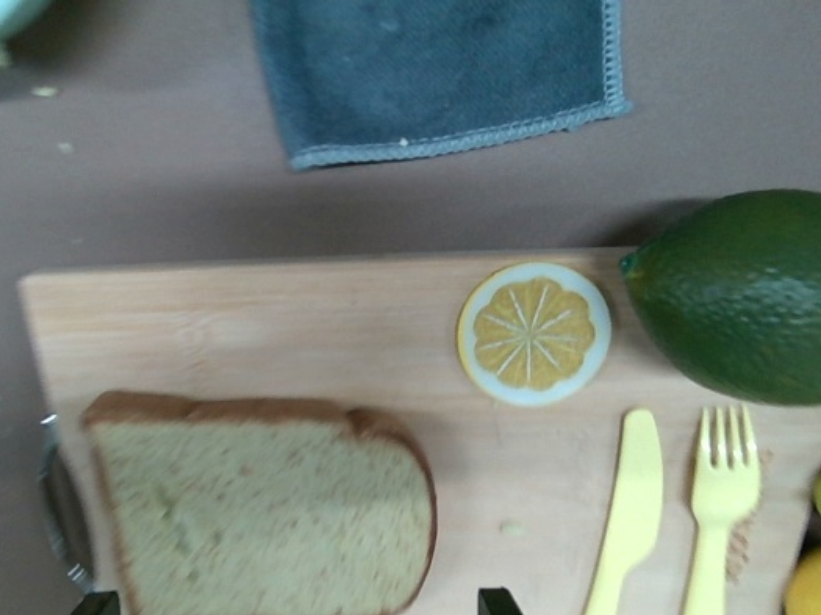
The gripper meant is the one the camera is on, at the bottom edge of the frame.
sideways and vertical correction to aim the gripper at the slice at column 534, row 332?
Right 3.4 inches / up 2.7 inches
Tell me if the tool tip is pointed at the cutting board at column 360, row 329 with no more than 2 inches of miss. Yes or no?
No
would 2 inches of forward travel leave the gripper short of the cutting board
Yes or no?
Yes
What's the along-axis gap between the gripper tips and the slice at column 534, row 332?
3.1 inches
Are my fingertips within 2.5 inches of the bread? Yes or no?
No
